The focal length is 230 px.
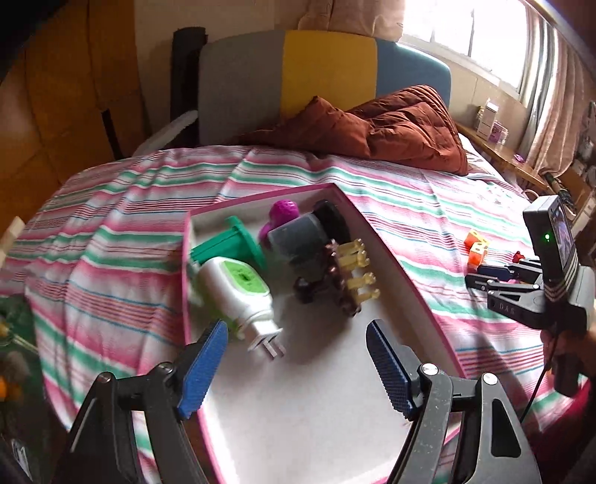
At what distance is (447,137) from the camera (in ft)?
1.32

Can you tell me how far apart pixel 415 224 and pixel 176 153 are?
1.581 feet

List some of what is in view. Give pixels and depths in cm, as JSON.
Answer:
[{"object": "brown brush", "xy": [342, 275], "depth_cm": 15.8}, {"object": "pink-rimmed box", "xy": [397, 298], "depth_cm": 19.8}, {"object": "brown duvet", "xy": [391, 130], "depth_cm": 37.2}]

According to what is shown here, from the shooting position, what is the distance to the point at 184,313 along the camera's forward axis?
157mm

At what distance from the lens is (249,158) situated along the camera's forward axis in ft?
1.22

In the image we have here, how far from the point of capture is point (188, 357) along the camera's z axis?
0.08 m

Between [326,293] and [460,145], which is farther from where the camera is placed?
[460,145]

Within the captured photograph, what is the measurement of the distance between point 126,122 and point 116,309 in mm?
1183

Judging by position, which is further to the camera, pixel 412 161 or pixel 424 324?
pixel 412 161

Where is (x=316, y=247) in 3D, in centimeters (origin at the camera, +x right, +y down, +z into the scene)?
(1.7, -1.1, 19.6)

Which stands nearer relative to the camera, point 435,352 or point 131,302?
point 435,352

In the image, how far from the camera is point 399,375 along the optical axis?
70 mm

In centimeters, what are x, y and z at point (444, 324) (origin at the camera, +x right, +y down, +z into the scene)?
(14.1, 6.0, 17.9)

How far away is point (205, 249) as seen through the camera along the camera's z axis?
0.20m

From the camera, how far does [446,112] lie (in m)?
0.44

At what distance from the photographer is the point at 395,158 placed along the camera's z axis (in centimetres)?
38.5

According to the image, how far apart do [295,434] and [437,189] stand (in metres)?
0.44

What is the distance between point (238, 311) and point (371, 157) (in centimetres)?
37.1
